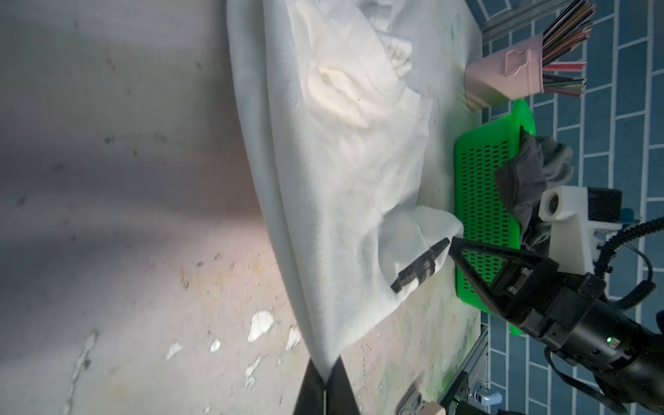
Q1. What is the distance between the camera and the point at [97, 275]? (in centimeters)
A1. 11.1 cm

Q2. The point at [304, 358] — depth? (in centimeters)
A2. 20.2 cm

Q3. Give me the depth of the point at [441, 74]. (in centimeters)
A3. 39.6 cm

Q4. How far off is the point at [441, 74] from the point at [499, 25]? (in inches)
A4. 14.9 in

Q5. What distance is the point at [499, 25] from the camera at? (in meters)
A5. 0.581 m

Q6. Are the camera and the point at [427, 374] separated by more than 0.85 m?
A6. No

